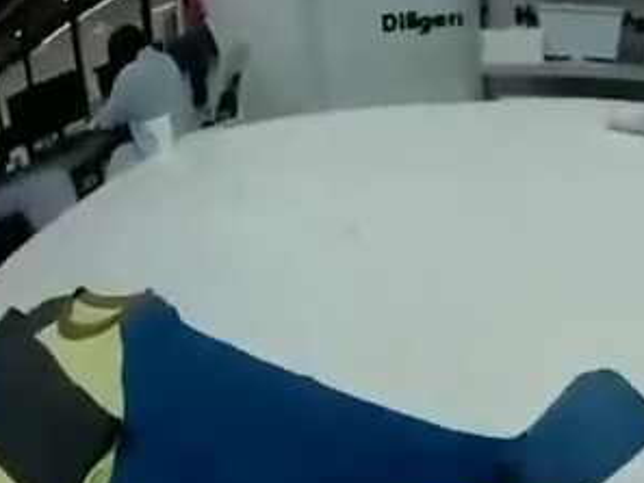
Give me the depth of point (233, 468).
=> I'd say 0.225 meters.
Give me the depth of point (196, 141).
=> I'd say 1.063 meters.
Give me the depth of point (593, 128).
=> I'd say 0.638 meters.
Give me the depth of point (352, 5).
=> I'd say 2.405 meters.
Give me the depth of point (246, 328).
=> I'd say 0.346 meters.
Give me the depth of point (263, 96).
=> I'd say 2.573 meters.
